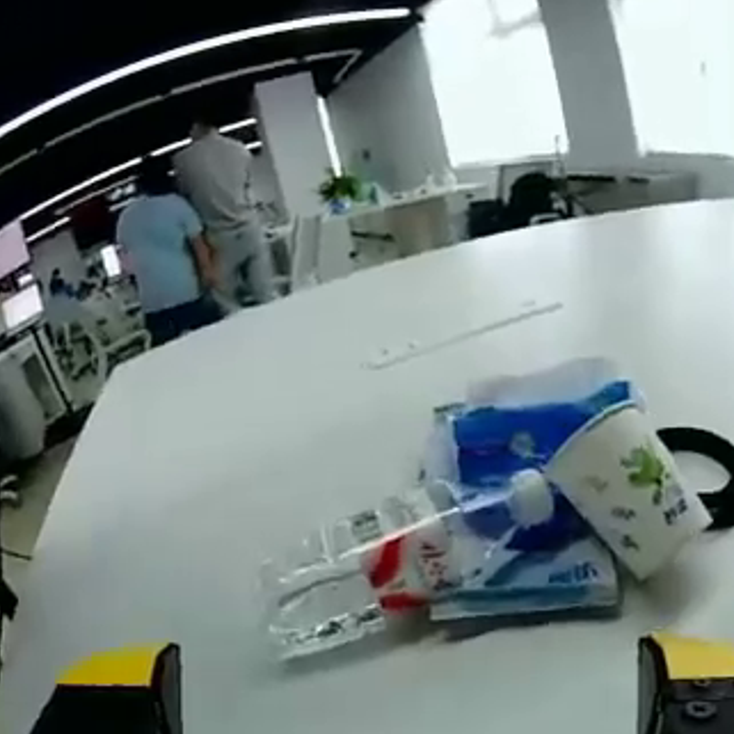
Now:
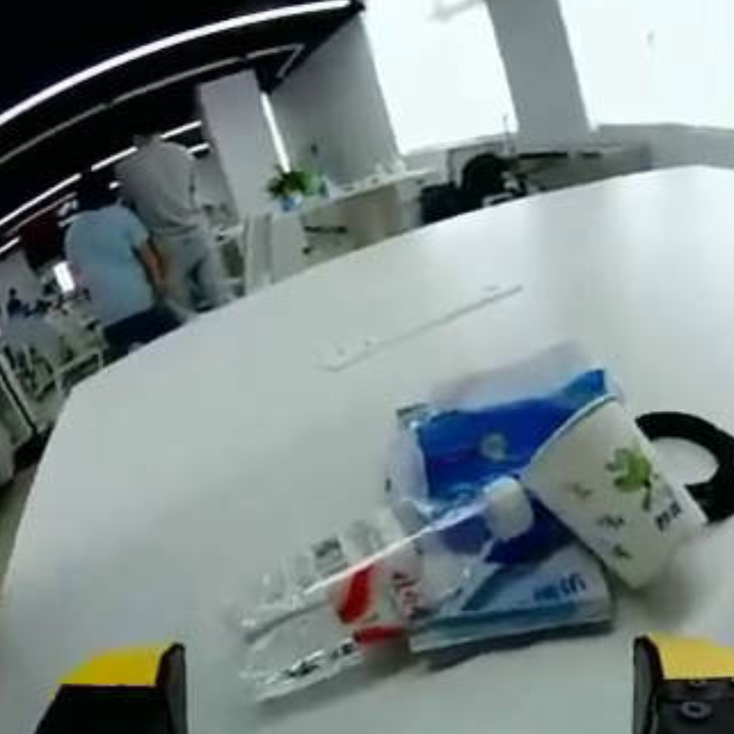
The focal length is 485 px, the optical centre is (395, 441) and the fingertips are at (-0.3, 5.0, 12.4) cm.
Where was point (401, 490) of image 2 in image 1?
[434, 476]
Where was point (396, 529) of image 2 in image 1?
[429, 505]
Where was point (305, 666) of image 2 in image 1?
[332, 627]
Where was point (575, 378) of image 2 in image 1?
[602, 387]
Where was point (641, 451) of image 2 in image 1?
[655, 452]
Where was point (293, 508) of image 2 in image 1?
[326, 491]
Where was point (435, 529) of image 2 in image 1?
[463, 510]
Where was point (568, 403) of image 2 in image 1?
[594, 410]
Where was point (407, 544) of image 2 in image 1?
[437, 520]
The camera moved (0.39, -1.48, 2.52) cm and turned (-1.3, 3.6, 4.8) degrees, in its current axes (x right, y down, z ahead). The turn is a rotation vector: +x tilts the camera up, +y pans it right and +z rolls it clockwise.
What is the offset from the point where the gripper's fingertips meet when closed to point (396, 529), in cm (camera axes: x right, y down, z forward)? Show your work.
Match in image 1: (429, 505)
Lens distortion: small
Without the rotation = (429, 505) rotated by (1.3, -3.6, -4.8) degrees = (403, 492)
Disparity in y = 492 - 529 = -37 px
Pixels from centre = 492 - 441 = 51 px
Depth = (focal length * move down - pixels from centre * move ahead) / disparity = (485 * (-1.48) - 51 * 2.52) / (-37) = (-717.8 - 128.52) / (-37) = -846.32 / (-37) = 22.9 cm
Right of the camera = (x - centre x) * depth / focal length = (396 - 395) * 22.9 / 485 = 0.0 cm
Down from the camera = (y - centre y) * depth / focal length = (529 - 441) * 22.9 / 485 = 4.2 cm
Offset = (right, down, depth) - fingertips = (0.0, 4.2, 22.9) - (-0.3, 5.0, 12.4) = (0.3, -0.8, 10.5) cm
Would the fingertips close on that exact spot? no
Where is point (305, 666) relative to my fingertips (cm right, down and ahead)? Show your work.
Match in image 1: (332, 627)
Lens distortion: too large to triangulate
Depth by eye ~ 23.2 cm
Right of the camera ~ -4.8 cm
Down from the camera ~ 11.8 cm
Offset = (right, down, depth) - fingertips = (-4.8, 11.8, 23.2) - (-0.3, 5.0, 12.4) = (-4.5, 6.8, 10.8) cm
Would the fingertips close on that exact spot? no
